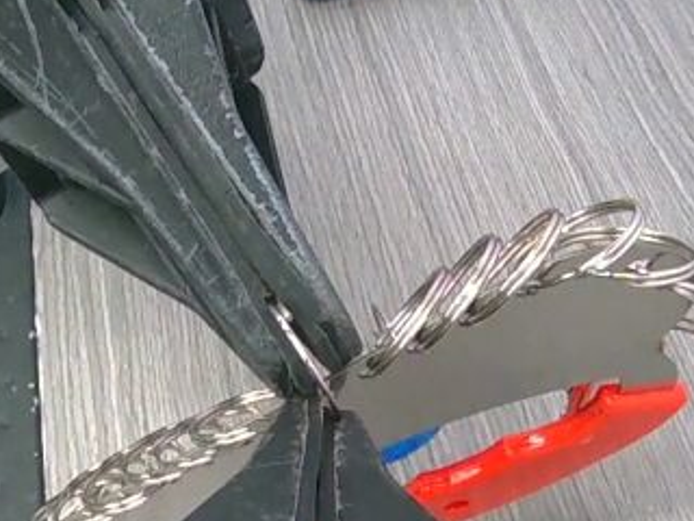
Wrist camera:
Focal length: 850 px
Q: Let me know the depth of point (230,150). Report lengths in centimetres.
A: About 13.3 cm.
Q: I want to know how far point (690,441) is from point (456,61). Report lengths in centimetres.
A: Around 19.0 cm.
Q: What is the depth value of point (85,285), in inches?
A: 13.5 in, roughly.
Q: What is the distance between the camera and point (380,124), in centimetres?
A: Around 36.8 cm.
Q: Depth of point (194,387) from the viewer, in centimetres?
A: I'd estimate 31.4 cm.
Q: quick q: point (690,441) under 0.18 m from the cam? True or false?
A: false
